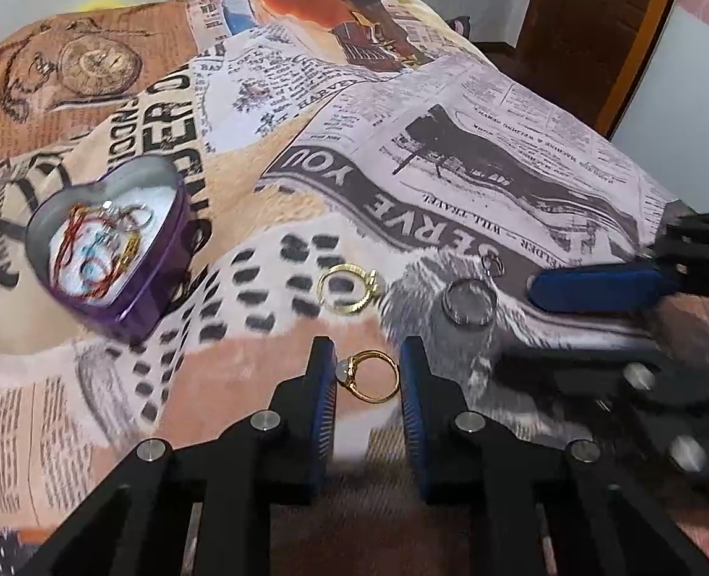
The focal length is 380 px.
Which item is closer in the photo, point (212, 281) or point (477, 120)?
point (212, 281)

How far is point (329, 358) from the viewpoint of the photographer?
0.111 m

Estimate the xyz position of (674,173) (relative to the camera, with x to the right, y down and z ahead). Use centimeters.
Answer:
(96.9, -32.1, 80.8)

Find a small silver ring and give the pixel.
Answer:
(492, 263)

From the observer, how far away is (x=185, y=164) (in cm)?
22.5

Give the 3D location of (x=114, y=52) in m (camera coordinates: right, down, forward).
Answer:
(-0.347, -0.320, 0.379)

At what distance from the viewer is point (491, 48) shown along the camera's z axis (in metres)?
1.765

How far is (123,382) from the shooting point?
147 mm

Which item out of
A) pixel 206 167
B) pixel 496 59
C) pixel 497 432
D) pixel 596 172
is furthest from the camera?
pixel 496 59

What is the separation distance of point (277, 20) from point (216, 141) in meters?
0.429

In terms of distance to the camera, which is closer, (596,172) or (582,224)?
(582,224)

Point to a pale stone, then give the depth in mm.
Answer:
(372, 375), 123 mm

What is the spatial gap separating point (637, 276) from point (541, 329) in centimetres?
4.3

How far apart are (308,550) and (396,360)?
69 millimetres

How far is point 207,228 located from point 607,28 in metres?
1.945

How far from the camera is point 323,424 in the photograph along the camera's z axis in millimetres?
86

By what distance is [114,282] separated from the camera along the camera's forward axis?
151 millimetres

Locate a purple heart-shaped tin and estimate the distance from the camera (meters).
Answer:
[121, 258], 0.159 meters

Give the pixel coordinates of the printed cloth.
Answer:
(492, 134)

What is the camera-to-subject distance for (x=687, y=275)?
0.095 meters

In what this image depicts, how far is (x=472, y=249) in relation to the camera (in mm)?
159
